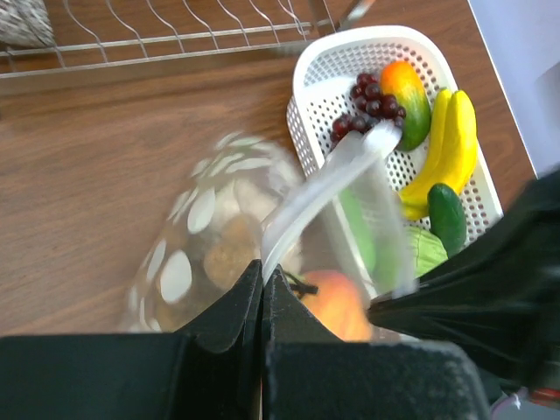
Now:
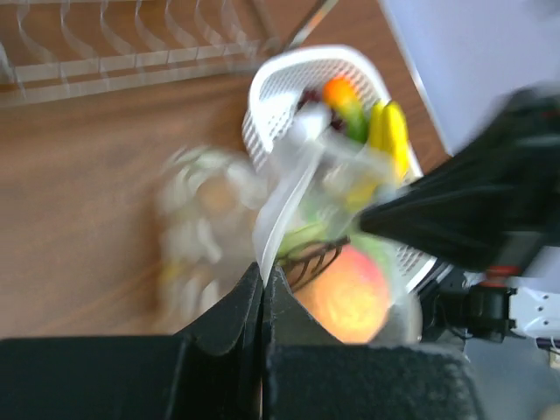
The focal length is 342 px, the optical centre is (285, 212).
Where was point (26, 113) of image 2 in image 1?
[69, 89]
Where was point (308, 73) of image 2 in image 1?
[365, 53]
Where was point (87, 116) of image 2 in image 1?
[127, 94]
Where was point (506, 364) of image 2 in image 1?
out of view
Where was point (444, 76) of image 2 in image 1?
[529, 64]
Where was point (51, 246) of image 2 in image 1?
[82, 224]
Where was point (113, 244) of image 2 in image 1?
[143, 227]
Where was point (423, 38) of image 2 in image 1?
[505, 19]
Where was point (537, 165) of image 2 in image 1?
moved
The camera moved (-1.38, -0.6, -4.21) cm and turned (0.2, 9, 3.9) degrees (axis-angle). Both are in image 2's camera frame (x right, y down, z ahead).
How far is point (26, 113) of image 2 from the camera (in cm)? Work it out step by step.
Same point in image 1: (69, 89)
Lens distortion: small
With the camera's turn undone = (69, 89) rotated by (-0.2, -9, -3.9) degrees = (-24, 94)
Parallax in x = -24 - 26 = -50 px
Pixels from centre = -24 - 285 = -309 px
Depth = (focal length × move right - pixels from centre × move ahead) / parallax = (342 × (-1.38) - (-309) × (-4.21)) / (-50) = (-471.96 - 1300.89) / (-50) = -1772.85 / (-50) = 35.5 cm
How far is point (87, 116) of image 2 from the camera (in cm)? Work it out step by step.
Same point in image 1: (127, 94)
Lens distortion: small
With the camera's turn undone = (127, 94) rotated by (-0.2, -9, -3.9) degrees = (48, 98)
Parallax in x = 48 - 87 = -39 px
Pixels from centre = 48 - 285 = -237 px
Depth = (focal length × move right - pixels from centre × move ahead) / parallax = (342 × (-1.38) - (-237) × (-4.21)) / (-39) = (-471.96 - 997.77) / (-39) = -1469.73 / (-39) = 37.7 cm
